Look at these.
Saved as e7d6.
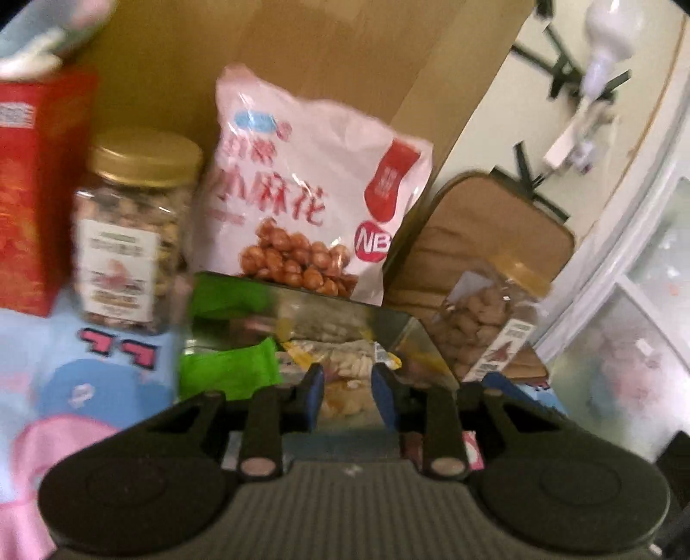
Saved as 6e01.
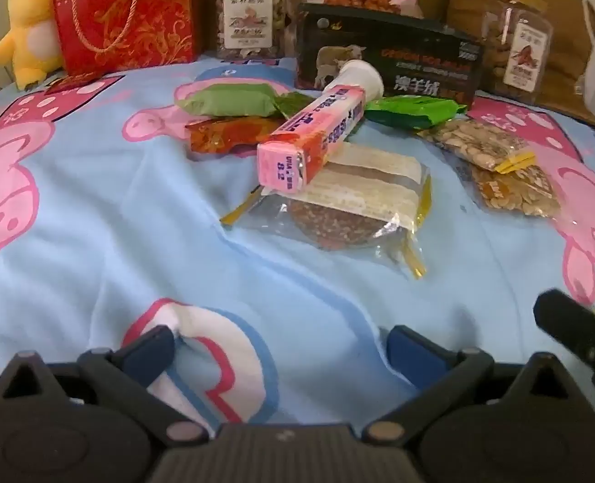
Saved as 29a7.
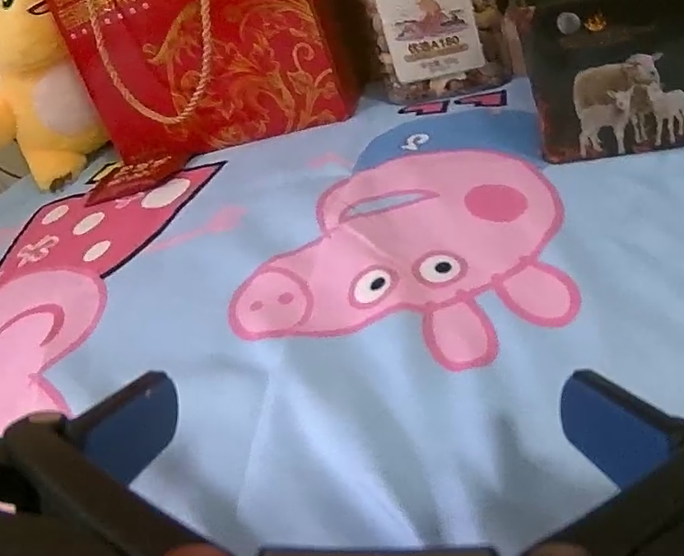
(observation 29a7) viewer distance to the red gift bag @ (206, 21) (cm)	38.1
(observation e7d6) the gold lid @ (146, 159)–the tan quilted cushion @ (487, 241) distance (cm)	41.4
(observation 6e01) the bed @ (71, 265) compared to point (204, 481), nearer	point (204, 481)
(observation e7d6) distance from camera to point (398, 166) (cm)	31.1
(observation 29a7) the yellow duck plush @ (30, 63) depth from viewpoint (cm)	45.2
